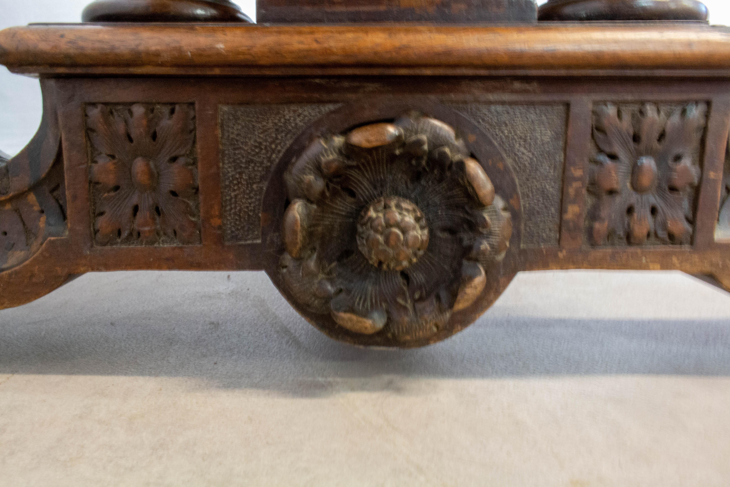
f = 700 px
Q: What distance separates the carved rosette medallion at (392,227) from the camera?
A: About 35.6 centimetres
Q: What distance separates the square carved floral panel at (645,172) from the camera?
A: About 37.4 centimetres
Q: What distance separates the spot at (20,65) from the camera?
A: About 36.0 centimetres
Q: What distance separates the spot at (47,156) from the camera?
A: About 37.8 centimetres
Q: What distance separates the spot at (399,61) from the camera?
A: About 35.4 centimetres
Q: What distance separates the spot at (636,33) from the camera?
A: About 35.8 centimetres
